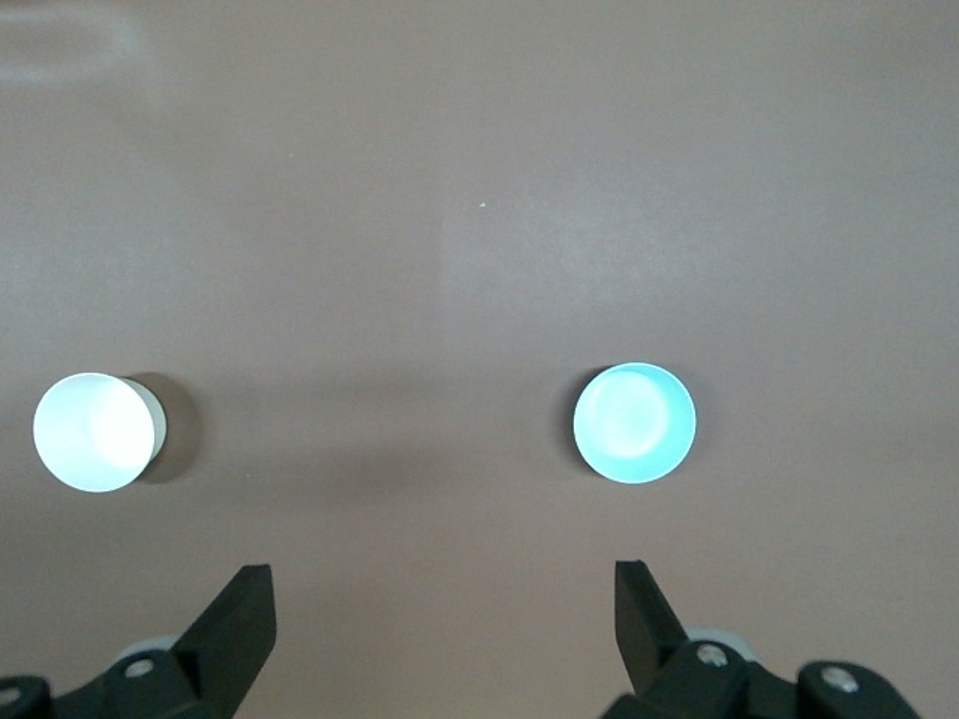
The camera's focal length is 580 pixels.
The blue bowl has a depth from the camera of 599 millimetres.
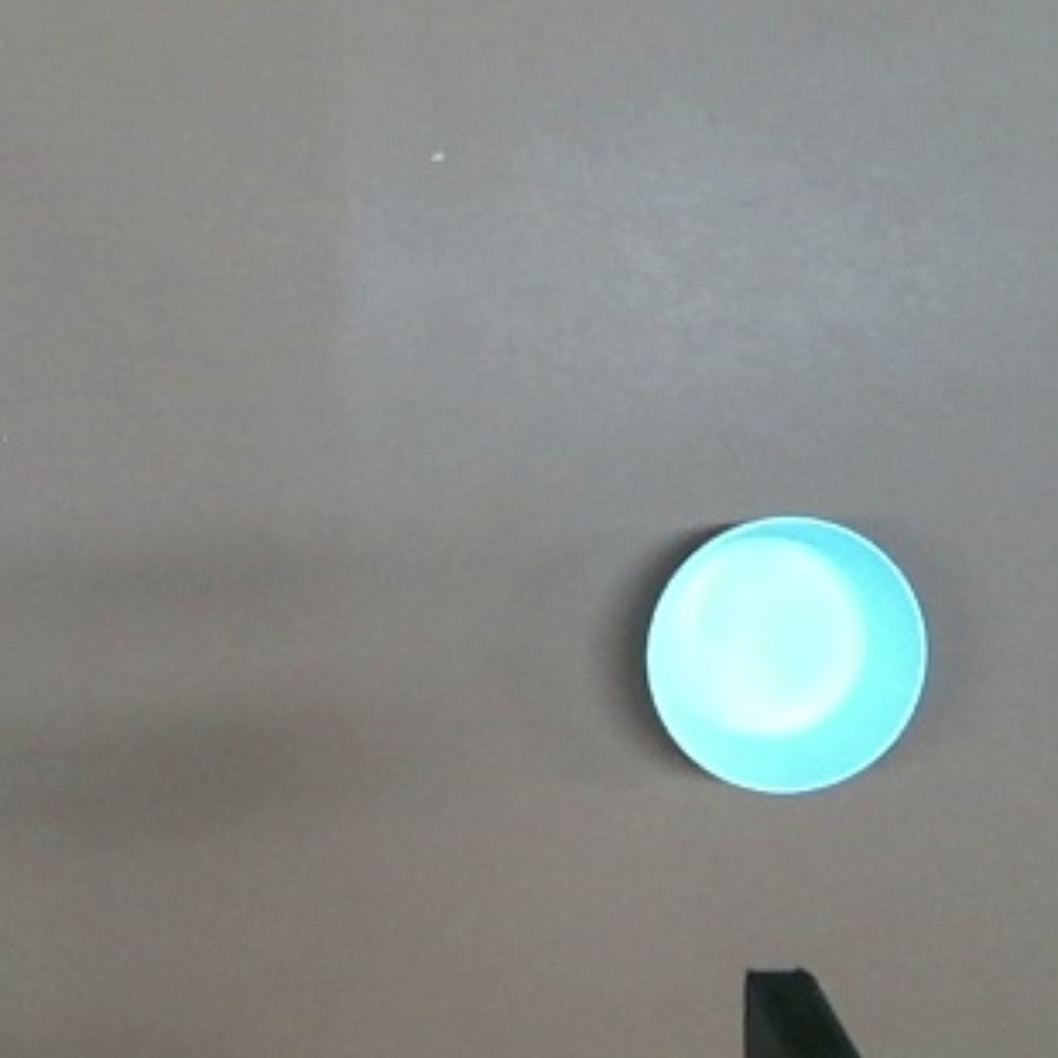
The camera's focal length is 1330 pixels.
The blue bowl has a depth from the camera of 598 millimetres.
